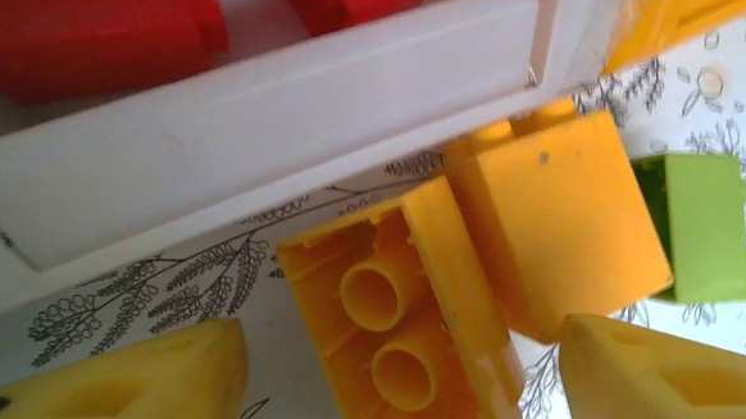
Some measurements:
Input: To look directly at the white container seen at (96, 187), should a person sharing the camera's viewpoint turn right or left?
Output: left
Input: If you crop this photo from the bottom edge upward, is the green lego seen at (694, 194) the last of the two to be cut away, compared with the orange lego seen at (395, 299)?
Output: yes
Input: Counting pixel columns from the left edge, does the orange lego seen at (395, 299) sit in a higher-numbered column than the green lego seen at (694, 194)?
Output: no
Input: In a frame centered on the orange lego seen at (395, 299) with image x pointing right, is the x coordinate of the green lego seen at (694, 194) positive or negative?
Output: positive
